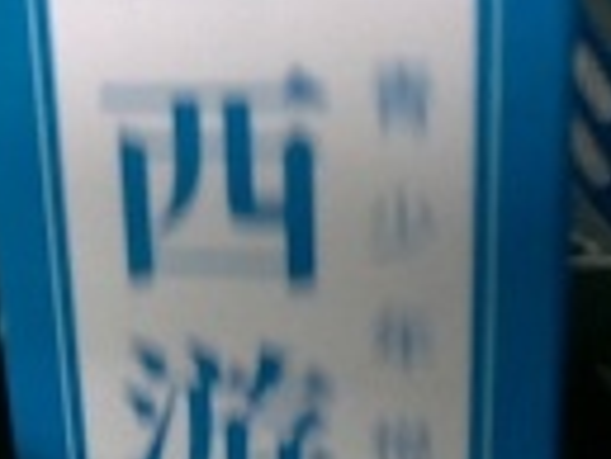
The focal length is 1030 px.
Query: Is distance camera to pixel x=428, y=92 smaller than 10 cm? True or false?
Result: true
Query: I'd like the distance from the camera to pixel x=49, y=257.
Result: 6.6 cm
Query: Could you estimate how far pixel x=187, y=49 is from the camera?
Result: 6.1 cm
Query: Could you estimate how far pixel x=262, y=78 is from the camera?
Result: 6.1 cm
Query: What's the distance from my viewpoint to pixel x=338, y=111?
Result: 6.2 cm
